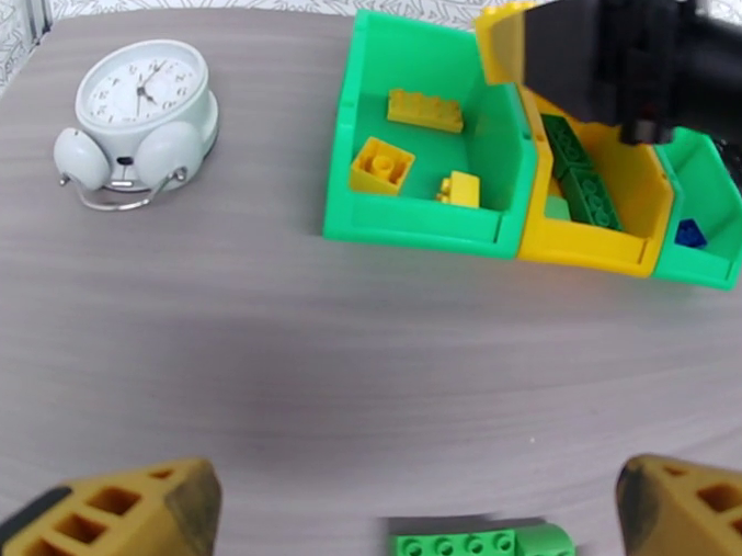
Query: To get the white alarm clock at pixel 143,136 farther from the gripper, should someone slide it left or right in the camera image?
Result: left
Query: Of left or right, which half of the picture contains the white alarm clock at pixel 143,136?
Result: left
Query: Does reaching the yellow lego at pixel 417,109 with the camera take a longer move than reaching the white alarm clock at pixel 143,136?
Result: yes
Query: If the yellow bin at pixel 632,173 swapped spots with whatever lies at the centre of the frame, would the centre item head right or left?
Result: right
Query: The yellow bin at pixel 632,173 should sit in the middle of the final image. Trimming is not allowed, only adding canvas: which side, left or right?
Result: right
